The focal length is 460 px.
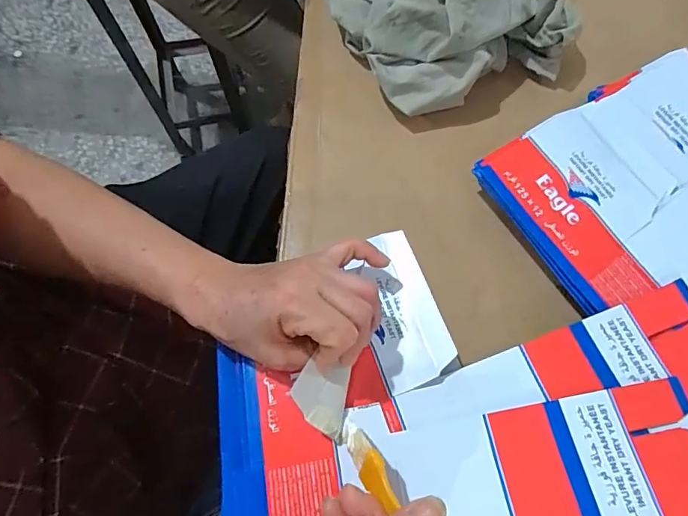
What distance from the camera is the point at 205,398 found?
45.2cm

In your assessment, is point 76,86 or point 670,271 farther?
point 76,86

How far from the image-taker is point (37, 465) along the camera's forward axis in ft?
1.132

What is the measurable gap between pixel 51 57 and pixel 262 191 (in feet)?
4.106

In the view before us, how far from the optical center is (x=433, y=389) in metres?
0.312

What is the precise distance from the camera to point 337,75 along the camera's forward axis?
45.9 cm

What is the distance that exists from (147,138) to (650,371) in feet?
4.251

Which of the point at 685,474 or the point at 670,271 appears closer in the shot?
the point at 685,474

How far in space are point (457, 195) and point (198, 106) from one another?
42.30 inches

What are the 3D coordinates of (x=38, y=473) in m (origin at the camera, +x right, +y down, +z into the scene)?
(-0.214, 0.152, 0.345)

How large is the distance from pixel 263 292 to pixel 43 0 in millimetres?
1558

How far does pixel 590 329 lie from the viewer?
327mm

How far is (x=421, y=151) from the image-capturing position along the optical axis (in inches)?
16.68

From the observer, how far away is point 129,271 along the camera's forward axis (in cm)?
31.2

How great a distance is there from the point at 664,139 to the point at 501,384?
0.272 meters

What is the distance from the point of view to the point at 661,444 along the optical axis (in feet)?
0.948

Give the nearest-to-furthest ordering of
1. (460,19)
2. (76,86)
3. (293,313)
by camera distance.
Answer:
(293,313) → (460,19) → (76,86)

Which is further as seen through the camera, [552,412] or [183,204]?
[183,204]

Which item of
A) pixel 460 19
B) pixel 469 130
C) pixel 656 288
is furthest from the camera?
pixel 469 130

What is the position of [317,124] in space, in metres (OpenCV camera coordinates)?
(-0.024, -0.128, 0.440)

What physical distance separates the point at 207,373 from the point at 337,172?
0.727 feet

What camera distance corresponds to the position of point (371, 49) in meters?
0.406

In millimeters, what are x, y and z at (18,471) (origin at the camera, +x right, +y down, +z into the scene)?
(-219, 144, 332)
